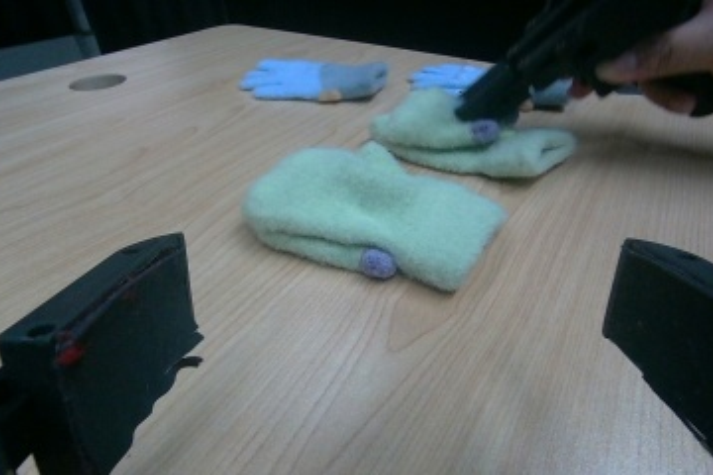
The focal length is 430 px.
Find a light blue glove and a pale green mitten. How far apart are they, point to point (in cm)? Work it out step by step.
Light blue glove: pixel (284, 80), depth: about 37.1 cm
Pale green mitten: pixel (375, 220), depth: about 18.8 cm
Gap across the image: about 14.7 cm
Depth gap = 37.1 - 18.8 = 18.3 cm
Distance = sqrt(gap across the image^2 + depth gap^2) = sqrt(14.7^2 + 18.3^2) = 23.5 cm
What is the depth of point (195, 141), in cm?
29.8
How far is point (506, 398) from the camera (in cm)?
14.0
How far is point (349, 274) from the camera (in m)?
0.189
